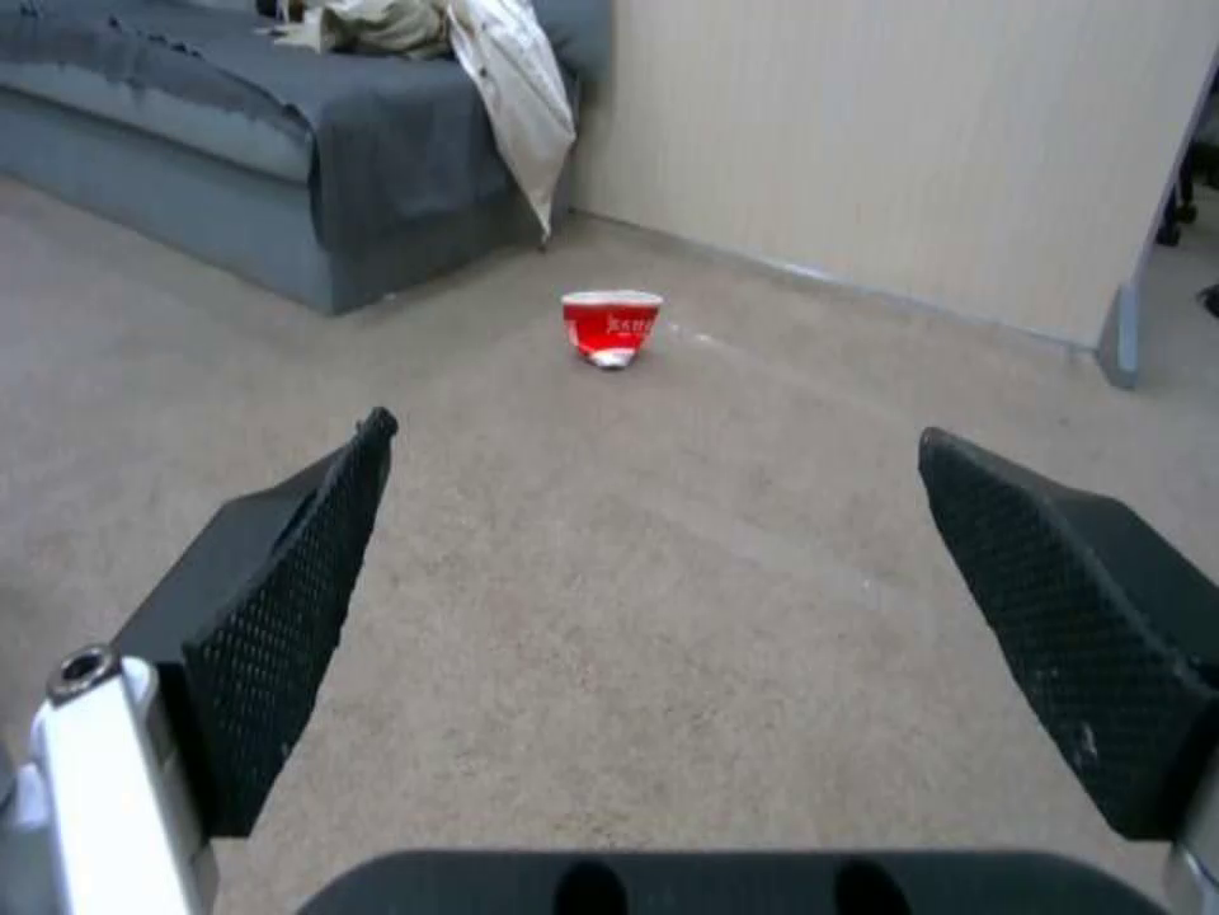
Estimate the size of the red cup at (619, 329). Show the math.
Real size ≈ 12.7 cm
Opposite edges: (568, 329), (650, 329)
Apparent size = 650 − 568 = 82 px
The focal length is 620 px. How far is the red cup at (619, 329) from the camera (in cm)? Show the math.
Depth = focal length × real size / apparent size = 620 × 12.7 / 82 = 96.0 cm
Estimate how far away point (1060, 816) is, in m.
0.454
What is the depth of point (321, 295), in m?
1.026
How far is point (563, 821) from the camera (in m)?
0.433
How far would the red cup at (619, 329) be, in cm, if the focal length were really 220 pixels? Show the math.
Depth = focal length × real size / apparent size = 220 × 12.7 / 82 = 34.1 cm
